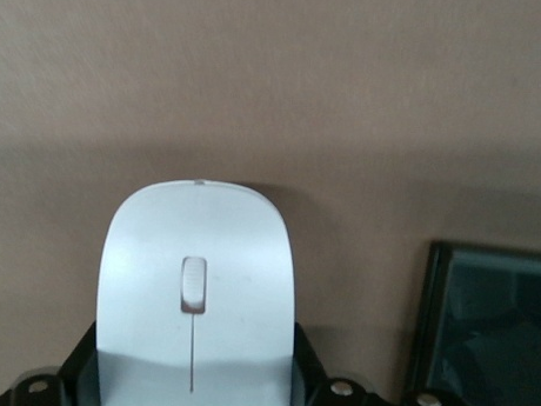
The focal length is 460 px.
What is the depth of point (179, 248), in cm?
12.4
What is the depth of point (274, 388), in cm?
12.4
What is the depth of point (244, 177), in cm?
15.0
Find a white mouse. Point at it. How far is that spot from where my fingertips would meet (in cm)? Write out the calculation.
Where the fingertips would meet: pixel (197, 359), depth ≈ 16.4 cm
White mouse: pixel (196, 311), depth ≈ 12.3 cm
Forward = object depth - fingertip depth = 12.3 - 16.4 = -4.1 cm
Right of the fingertips ≈ 0.2 cm
Down from the fingertips ≈ -2.9 cm
Distance = √(forward² + right² + down²) = √((-4.1)² + 0.2² + (-2.9)²) = 5.0 cm
